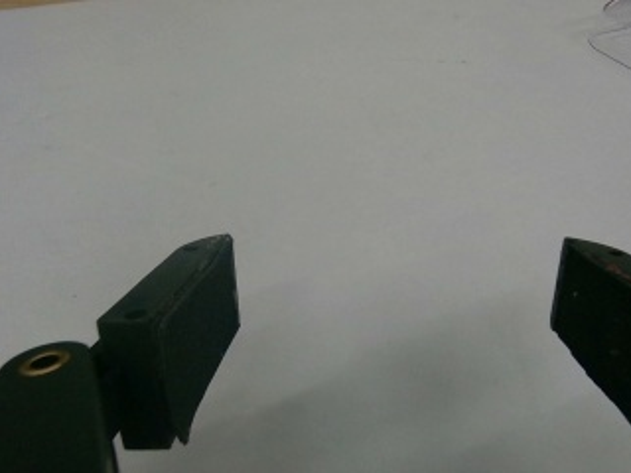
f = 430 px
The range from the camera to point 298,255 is 16 centimetres.
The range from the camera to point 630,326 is 7 centimetres.
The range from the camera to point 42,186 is 19 centimetres.
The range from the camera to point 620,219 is 16 centimetres.
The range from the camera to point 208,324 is 8 centimetres.
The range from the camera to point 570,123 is 21 centimetres.
